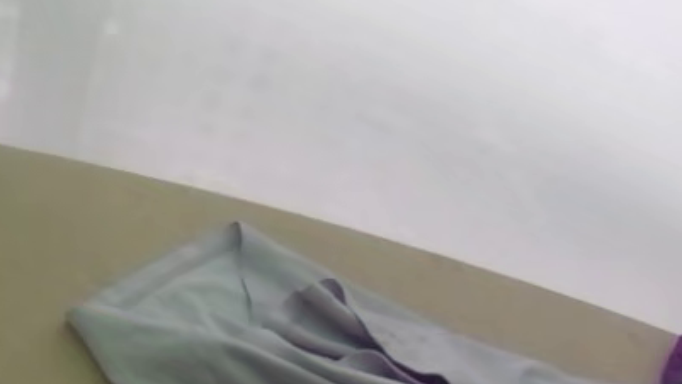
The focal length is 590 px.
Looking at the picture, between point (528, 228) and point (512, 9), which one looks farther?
point (528, 228)

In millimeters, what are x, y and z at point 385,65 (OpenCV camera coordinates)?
(50, -129, 598)

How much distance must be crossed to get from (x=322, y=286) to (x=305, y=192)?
24.0 cm

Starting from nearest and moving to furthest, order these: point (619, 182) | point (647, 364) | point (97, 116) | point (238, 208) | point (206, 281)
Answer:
point (206, 281) < point (238, 208) < point (97, 116) < point (647, 364) < point (619, 182)

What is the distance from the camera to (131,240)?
393mm

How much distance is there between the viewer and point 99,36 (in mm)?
513

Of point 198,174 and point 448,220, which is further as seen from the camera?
point 448,220

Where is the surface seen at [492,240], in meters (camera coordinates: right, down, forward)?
(0.198, 0.055, 0.743)

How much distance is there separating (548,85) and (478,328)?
307 millimetres

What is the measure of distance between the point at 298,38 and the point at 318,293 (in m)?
0.28

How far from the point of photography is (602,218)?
76.8cm

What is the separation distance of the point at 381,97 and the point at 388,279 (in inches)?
8.15

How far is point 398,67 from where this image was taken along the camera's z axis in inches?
23.68

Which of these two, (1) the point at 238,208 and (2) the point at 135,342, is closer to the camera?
(2) the point at 135,342

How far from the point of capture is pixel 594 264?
811mm

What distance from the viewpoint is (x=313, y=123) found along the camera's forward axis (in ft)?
2.01

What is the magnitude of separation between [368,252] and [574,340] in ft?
0.83

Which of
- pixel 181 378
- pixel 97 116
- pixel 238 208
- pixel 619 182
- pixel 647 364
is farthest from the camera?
pixel 619 182

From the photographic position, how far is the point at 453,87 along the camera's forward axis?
2.054 ft

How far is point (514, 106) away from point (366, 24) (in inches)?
7.85

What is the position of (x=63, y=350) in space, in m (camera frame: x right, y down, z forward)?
(-0.150, 0.087, 0.287)

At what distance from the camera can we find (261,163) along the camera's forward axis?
0.62 metres

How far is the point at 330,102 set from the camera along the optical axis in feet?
1.99
